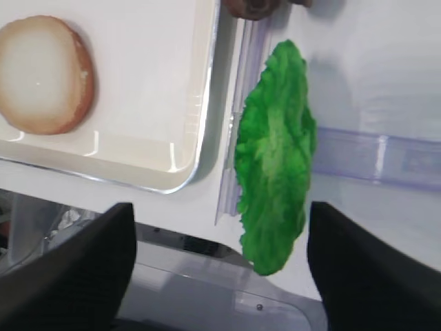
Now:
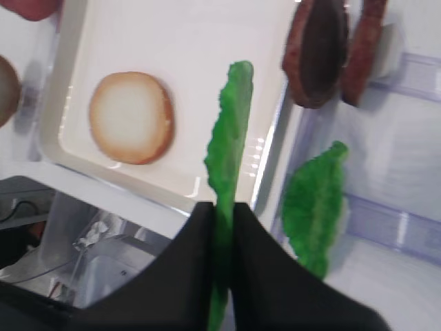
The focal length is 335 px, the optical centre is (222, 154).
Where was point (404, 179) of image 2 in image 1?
[378, 97]
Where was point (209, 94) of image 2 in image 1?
[131, 30]
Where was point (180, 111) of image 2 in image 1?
[100, 58]
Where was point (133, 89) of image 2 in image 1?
[33, 39]
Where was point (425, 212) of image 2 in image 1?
[407, 132]
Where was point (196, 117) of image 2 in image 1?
[120, 63]
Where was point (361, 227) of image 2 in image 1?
[334, 163]
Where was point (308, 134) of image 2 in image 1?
[258, 61]
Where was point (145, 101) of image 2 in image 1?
[50, 51]
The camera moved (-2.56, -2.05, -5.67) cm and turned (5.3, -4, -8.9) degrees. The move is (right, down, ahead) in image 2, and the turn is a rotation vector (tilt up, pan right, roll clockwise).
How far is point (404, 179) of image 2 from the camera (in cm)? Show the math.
In image 1: (378, 97)
Lens distortion: small
Corrected for the turn = (378, 97) rotated by (-5.3, 4, 8.9) degrees = (411, 154)
Parallax in y = 154 - 179 = -25 px
Pixels from centre = 154 - 154 = 0 px
Depth = (focal length * move down - pixels from centre * move ahead) / parallax = (335 * (-2.05) - 0 * (-5.67)) / (-25) = (-686.75 - 0) / (-25) = -686.75 / (-25) = 27.5 cm
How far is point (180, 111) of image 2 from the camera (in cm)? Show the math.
In image 1: (100, 58)
Lens distortion: small
Corrected for the turn = (100, 58) rotated by (-5.3, 4, 8.9) degrees = (141, 77)
Parallax in x = 141 - 180 = -39 px
Pixels from centre = 141 - 222 = -81 px
Depth = (focal length * move right - pixels from centre * move ahead) / parallax = (335 * (-2.56) - (-81) * (-5.67)) / (-39) = (-857.6 - 459.27) / (-39) = -1316.87 / (-39) = 33.8 cm
